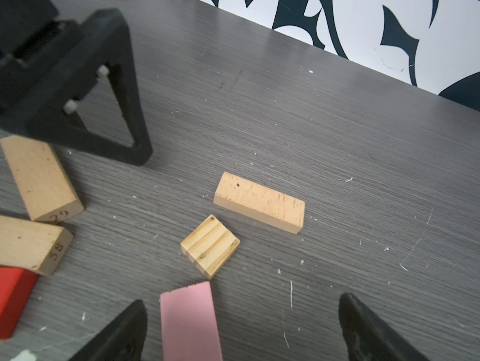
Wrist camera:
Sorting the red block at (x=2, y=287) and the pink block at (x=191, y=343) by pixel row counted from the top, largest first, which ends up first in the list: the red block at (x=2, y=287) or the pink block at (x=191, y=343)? the pink block
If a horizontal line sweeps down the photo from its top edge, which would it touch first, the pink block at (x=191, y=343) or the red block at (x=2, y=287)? the red block
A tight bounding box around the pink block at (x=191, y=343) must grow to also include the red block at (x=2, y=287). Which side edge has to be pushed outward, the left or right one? left
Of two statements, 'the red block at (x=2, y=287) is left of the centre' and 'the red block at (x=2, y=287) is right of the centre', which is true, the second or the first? the first
